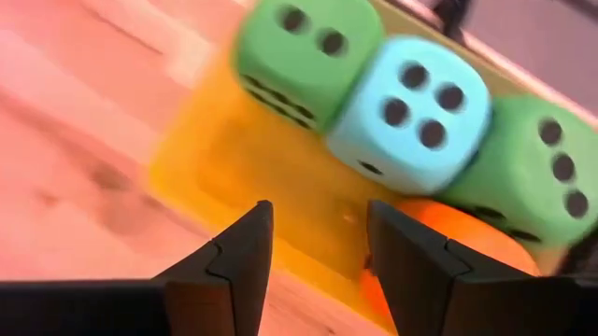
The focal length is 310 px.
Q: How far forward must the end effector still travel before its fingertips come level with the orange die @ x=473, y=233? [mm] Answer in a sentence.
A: The remaining forward travel before the fingers are even with the orange die @ x=473, y=233 is 56mm.
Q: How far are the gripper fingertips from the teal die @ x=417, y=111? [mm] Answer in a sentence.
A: The teal die @ x=417, y=111 lies roughly 104mm from the fingertips.
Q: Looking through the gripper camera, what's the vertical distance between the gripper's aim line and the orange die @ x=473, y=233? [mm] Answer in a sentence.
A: For the arm to point straight at the orange die @ x=473, y=233, its up/down shift in the gripper's own frame is 43mm down.
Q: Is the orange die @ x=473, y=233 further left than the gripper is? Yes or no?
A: no
